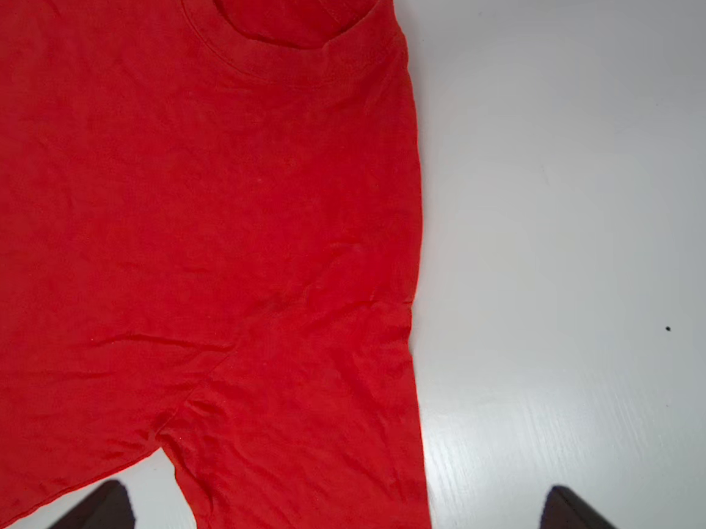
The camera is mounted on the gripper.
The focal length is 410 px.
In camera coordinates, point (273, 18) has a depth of 265 millimeters.
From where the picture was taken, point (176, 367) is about 285 millimeters away.
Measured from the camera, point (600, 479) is 246 millimeters away.
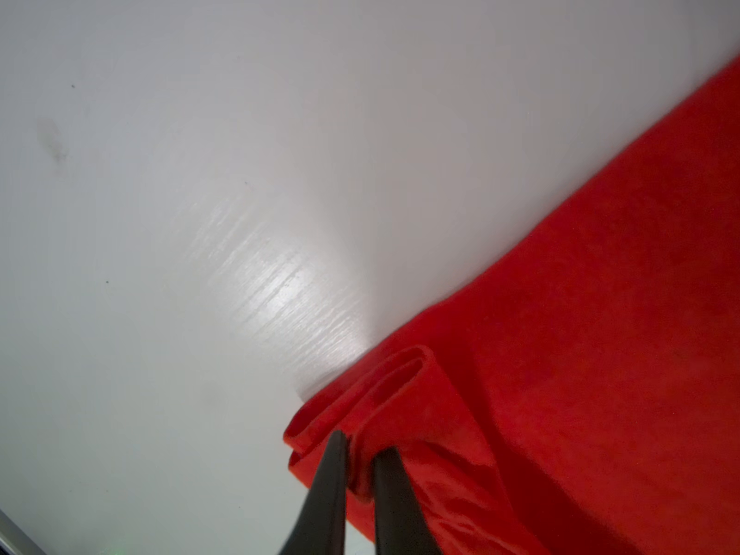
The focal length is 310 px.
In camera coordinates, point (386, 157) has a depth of 95 millimeters.
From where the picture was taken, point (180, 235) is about 114 millimeters away.
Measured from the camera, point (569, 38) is 81 millimeters away.
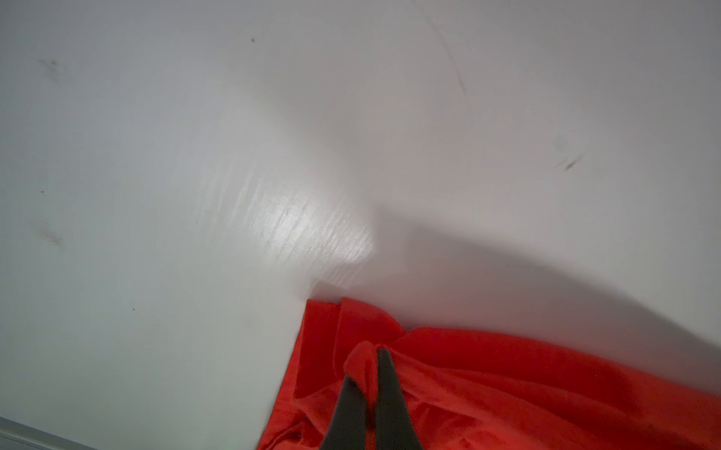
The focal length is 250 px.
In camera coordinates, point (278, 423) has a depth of 192 millimeters.
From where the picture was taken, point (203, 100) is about 95 millimeters away.
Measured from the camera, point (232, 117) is 97 millimeters away.
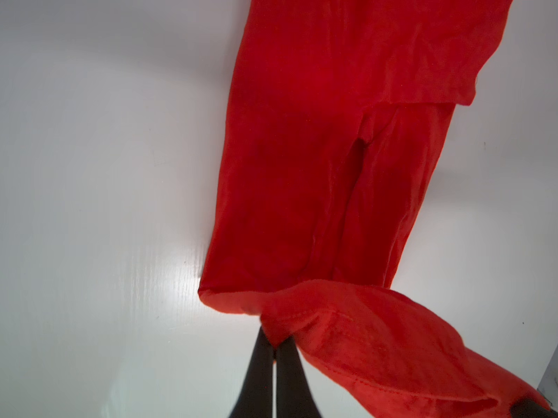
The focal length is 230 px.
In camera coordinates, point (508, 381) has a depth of 147 millimeters.
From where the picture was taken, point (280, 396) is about 65 millimeters away.
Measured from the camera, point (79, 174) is 176 millimeters away.
